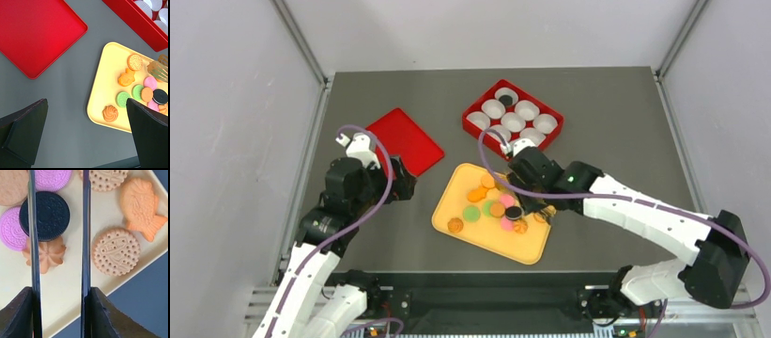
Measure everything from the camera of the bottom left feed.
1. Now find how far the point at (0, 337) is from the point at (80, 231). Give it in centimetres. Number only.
19.2
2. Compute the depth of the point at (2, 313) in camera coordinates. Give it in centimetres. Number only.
9.9
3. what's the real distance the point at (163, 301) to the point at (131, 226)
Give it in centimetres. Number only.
10.1
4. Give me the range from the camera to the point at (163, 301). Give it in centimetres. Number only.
29.5
